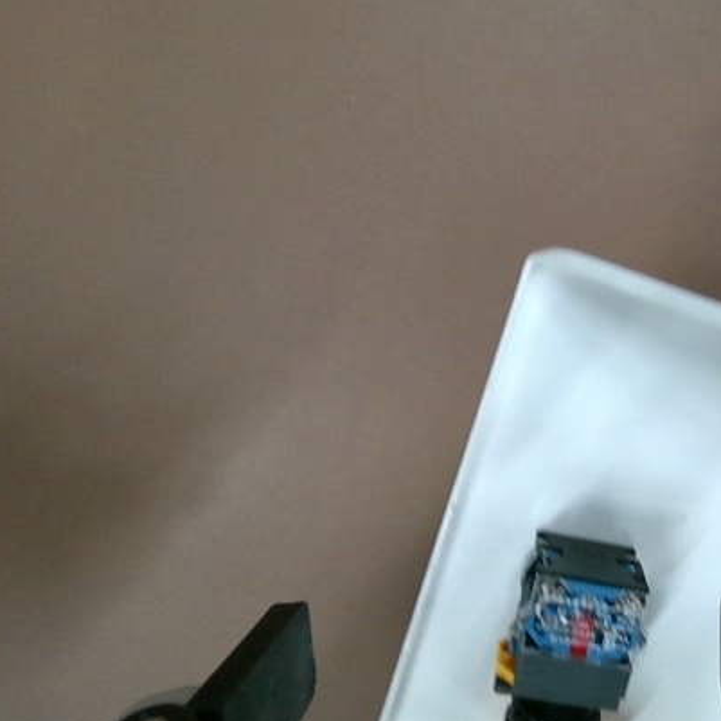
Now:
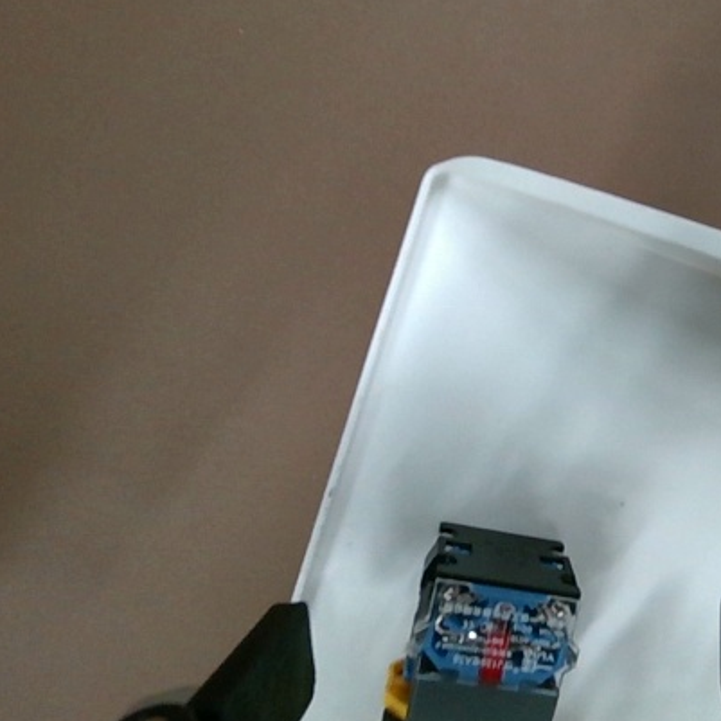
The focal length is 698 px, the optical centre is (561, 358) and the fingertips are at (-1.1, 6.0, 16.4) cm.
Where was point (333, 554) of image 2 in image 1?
[453, 554]
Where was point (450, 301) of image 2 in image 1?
[547, 358]
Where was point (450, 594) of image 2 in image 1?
[547, 587]
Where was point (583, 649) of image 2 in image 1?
[652, 634]
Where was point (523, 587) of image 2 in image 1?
[603, 583]
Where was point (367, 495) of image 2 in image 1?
[480, 508]
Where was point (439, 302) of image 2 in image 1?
[538, 359]
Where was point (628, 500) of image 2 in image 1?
[689, 515]
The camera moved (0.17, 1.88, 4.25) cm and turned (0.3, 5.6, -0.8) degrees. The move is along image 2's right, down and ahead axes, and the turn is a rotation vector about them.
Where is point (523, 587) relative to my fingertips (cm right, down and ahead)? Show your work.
Same point in image 1: (603, 583)
Lens distortion: small
Corrected for the turn = (603, 583) rotated by (-0.3, -5.6, 0.8) degrees = (532, 587)
Parallax in x = 532 - 523 = 9 px, too small to triangulate
Depth ≈ 15.2 cm
Right of the camera = (x - centre x) · depth / focal length = (523 - 561) · 15.2 / 698 = -0.8 cm
Down from the camera = (y - centre y) · depth / focal length = (587 - 358) · 15.2 / 698 = 5.0 cm
From the fingertips = (right, down, depth) - fingertips = (-0.8, 5.0, 15.2) - (-1.1, 6.0, 16.4) = (0.3, -1.0, -1.2) cm
Between the fingers? maybe
